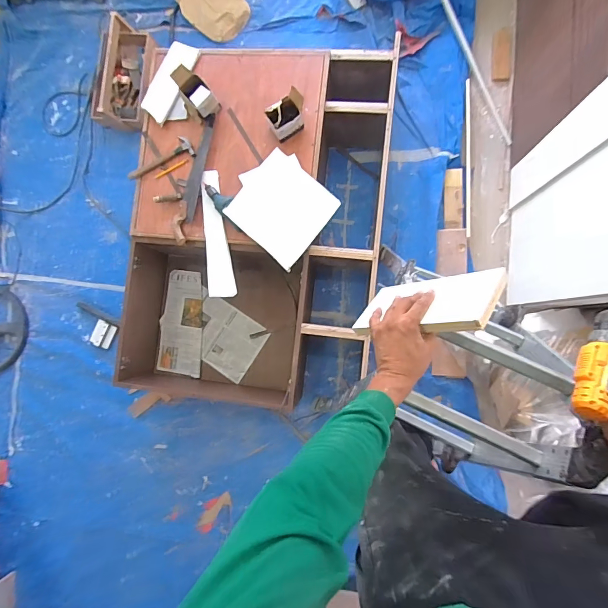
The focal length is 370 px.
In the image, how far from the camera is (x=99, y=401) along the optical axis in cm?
192.4

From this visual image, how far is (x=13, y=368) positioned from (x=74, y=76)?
159.2 cm

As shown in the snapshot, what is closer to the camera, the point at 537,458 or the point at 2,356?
the point at 537,458

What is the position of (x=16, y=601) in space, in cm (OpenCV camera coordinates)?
(-150.1, 155.2, 191.3)

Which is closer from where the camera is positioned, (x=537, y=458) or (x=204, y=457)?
(x=537, y=458)

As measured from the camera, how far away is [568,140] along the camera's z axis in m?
1.263

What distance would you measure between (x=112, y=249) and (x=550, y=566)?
81.05 inches

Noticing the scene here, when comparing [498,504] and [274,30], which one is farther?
[274,30]

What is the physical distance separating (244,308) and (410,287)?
126.5 cm

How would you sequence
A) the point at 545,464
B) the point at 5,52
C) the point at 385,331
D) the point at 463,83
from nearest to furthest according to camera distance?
1. the point at 385,331
2. the point at 545,464
3. the point at 463,83
4. the point at 5,52

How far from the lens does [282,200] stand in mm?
1475

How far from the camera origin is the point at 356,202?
1798 mm

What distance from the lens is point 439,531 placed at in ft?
1.888

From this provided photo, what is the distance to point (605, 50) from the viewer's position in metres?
1.056

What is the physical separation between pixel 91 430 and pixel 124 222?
3.636 ft

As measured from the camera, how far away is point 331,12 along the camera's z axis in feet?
5.888

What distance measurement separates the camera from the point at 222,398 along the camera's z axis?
1849mm

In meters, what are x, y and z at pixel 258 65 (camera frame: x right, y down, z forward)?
(-0.188, -0.989, 1.518)

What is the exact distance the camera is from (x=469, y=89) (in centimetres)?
168.6

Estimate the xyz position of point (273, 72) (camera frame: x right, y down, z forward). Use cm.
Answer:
(-12.6, -95.3, 150.9)

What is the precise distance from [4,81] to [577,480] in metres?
2.801

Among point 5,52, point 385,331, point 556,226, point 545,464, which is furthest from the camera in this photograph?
point 5,52

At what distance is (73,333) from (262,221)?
1269 millimetres
